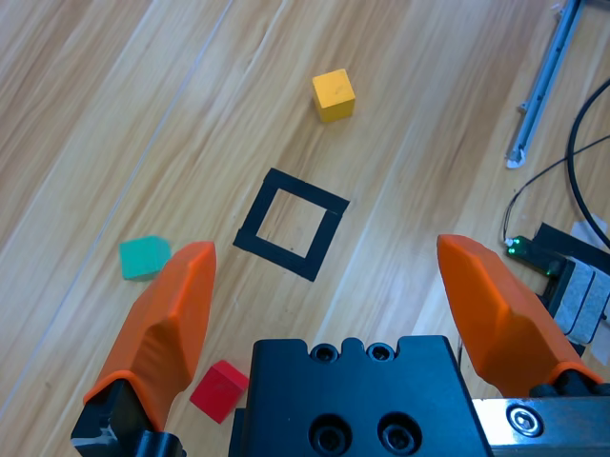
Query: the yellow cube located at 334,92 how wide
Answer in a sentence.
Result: A gripper closing on the yellow cube located at 334,92 needs an opening of about 44 millimeters.
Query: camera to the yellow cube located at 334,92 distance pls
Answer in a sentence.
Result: The estimated depth of the yellow cube located at 334,92 from the camera is 419 millimeters.
